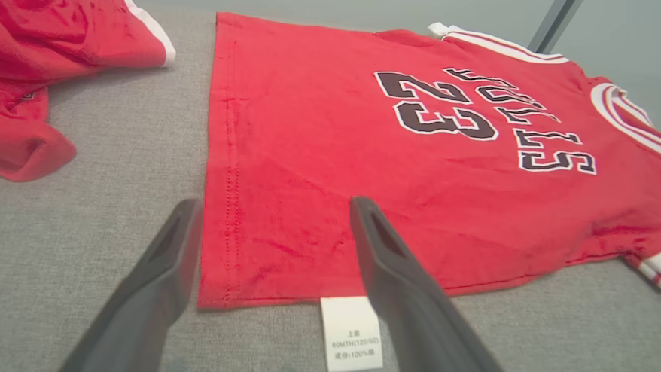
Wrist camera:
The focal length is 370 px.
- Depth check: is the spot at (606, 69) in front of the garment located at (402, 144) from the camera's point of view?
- Nope.
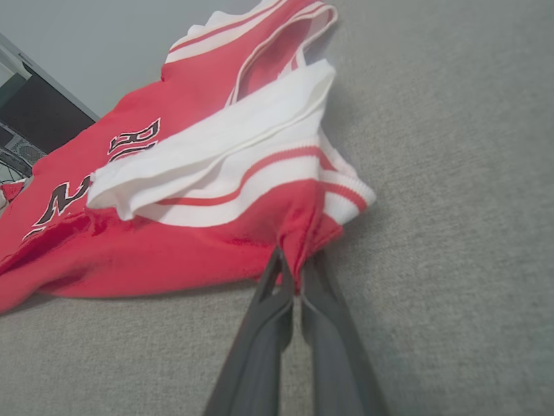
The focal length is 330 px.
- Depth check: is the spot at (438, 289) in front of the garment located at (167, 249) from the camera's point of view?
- Yep.
